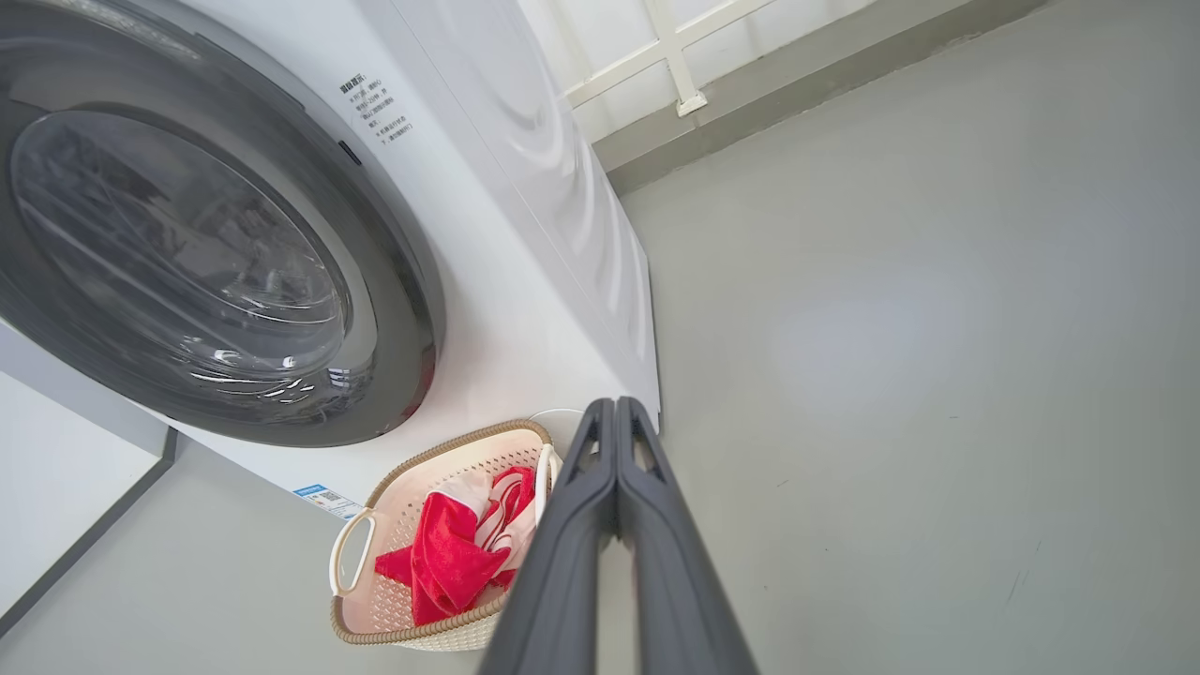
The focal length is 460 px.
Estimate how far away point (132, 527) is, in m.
1.509
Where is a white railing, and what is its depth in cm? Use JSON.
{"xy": [677, 36], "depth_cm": 110.6}
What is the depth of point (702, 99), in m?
1.186
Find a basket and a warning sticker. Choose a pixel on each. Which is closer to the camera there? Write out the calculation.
Basket: pixel (372, 606), depth ≈ 57.6 cm
Warning sticker: pixel (314, 493), depth ≈ 77.4 cm
Comparison: 57.6 < 77.4
Closer: basket
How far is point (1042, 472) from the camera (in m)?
0.421
